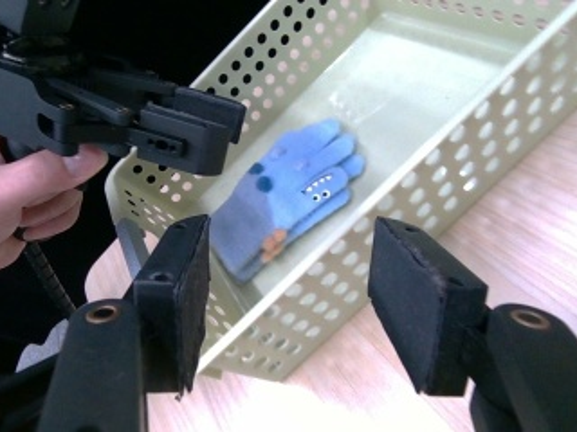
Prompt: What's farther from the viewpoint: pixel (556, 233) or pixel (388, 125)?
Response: pixel (388, 125)

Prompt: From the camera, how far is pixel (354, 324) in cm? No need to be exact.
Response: 24 centimetres

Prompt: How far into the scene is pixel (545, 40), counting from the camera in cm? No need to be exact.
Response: 17 centimetres

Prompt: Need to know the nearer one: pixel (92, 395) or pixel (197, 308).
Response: pixel (92, 395)

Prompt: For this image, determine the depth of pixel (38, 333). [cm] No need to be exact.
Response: 120 centimetres

